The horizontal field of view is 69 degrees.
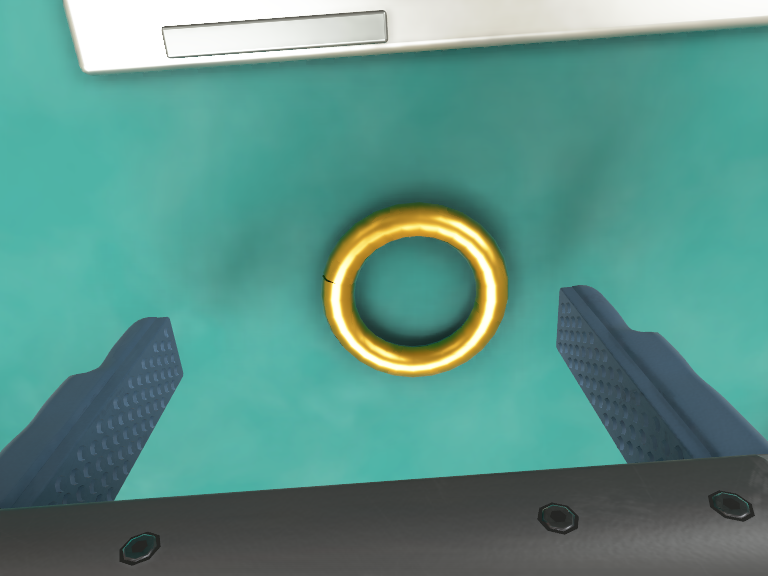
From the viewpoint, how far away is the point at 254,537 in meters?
0.068

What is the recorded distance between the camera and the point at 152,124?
16.6 centimetres

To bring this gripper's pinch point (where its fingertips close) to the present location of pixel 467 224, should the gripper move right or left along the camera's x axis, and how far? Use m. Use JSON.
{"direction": "right", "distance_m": 0.030}

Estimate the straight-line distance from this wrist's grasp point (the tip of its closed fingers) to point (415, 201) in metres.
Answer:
0.045

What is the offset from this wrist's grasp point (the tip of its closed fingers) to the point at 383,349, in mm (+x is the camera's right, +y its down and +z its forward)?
(5, 8, 25)

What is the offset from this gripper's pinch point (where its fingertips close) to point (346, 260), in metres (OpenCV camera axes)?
(-0.007, -0.021, 0.010)

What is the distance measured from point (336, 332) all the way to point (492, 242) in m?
0.058

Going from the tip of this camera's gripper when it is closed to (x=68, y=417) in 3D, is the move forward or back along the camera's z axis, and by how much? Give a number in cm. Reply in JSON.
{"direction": "back", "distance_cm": 4.8}

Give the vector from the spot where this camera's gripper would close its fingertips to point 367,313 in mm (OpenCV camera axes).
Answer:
(-1, -4, 29)

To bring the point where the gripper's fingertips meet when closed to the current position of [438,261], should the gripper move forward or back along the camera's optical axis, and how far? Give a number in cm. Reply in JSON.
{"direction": "forward", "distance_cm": 2.2}

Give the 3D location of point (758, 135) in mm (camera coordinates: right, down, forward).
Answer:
(114, -47, 171)

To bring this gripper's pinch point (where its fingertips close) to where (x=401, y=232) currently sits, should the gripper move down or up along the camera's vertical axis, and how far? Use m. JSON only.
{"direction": "up", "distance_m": 0.030}

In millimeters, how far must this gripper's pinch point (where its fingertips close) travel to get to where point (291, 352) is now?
46

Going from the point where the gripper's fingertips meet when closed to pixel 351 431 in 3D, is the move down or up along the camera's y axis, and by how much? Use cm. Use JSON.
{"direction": "down", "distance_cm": 4.2}

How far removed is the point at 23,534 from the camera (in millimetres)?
71

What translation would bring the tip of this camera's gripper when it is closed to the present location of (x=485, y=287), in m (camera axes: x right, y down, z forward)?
(0.037, -0.013, 0.016)

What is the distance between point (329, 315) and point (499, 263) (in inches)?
2.23

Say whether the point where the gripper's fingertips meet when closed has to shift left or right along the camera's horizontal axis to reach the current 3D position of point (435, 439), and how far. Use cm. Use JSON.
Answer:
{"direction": "right", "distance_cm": 2.5}

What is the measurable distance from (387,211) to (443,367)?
0.057 m

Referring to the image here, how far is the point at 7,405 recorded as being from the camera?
0.204m
